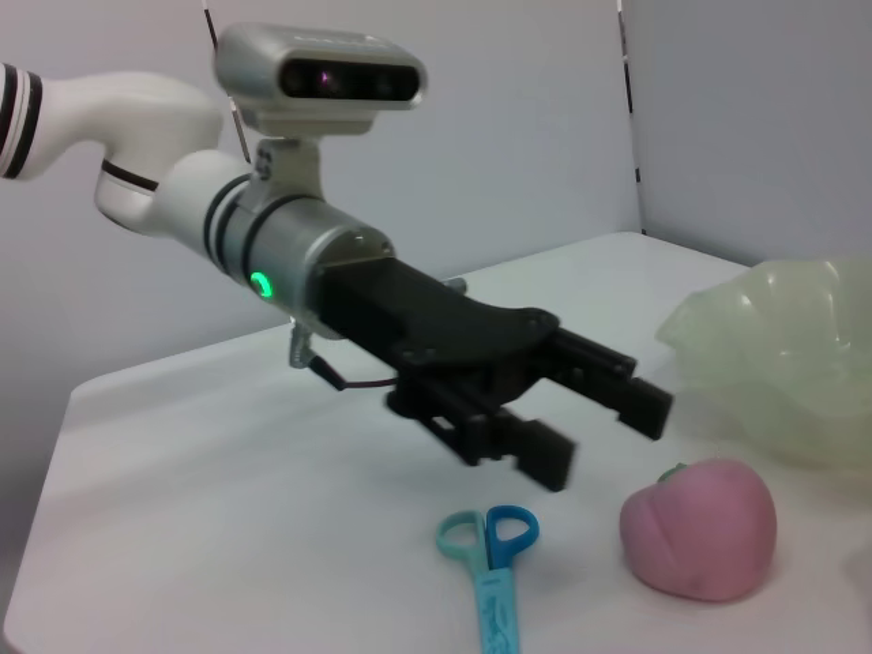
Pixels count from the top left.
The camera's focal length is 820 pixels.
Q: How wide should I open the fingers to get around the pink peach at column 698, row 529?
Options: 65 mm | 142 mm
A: 65 mm
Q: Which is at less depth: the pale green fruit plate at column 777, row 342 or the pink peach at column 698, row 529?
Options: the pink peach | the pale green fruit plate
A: the pink peach
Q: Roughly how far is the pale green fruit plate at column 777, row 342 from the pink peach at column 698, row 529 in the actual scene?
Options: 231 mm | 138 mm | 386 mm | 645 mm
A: 231 mm
